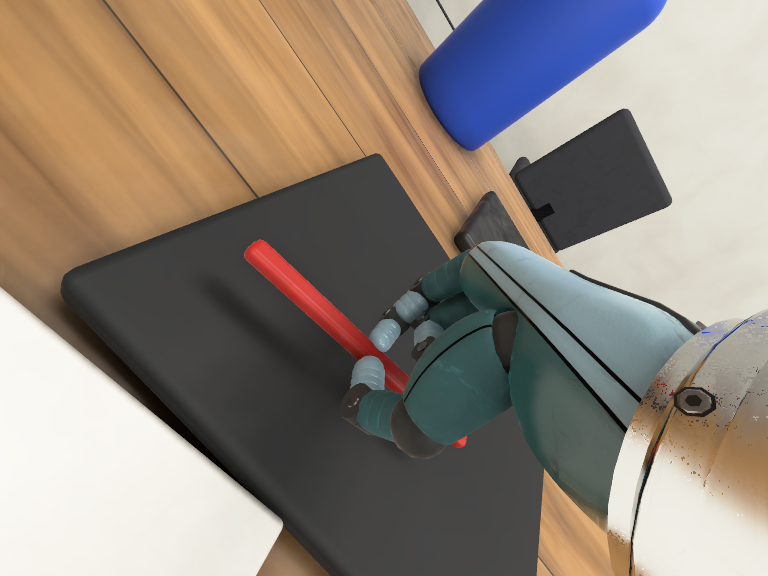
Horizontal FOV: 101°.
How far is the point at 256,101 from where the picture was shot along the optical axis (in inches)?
8.98

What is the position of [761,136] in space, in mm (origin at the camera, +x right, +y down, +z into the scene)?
(2094, -841, 1751)

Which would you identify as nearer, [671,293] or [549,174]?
[549,174]

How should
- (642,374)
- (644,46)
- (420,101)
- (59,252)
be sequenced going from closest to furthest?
(642,374)
(59,252)
(420,101)
(644,46)

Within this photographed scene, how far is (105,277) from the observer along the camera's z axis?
0.11 meters

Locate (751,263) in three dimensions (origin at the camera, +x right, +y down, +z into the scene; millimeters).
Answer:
(2382, -159, 2047)

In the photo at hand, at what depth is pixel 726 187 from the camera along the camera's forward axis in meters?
1.92

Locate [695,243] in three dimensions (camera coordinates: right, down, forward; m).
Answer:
(2.093, -0.299, 2.121)

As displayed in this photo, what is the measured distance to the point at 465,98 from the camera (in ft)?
1.45

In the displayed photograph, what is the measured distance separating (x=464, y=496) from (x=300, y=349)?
0.477 ft

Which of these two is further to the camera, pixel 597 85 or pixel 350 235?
pixel 597 85

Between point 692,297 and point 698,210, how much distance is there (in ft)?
2.16

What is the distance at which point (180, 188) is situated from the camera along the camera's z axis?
0.17 metres

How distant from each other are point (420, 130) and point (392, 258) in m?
0.26

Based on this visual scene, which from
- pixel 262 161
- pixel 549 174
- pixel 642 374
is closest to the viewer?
pixel 642 374

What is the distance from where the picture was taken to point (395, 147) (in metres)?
0.35

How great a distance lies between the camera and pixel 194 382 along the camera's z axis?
0.398 feet

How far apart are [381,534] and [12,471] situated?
0.456ft

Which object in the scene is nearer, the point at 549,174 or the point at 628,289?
the point at 549,174

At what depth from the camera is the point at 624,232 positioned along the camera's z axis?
2268 mm

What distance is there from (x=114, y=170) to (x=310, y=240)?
96mm

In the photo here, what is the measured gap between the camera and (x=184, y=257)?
0.442ft

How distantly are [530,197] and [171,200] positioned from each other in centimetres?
171.8
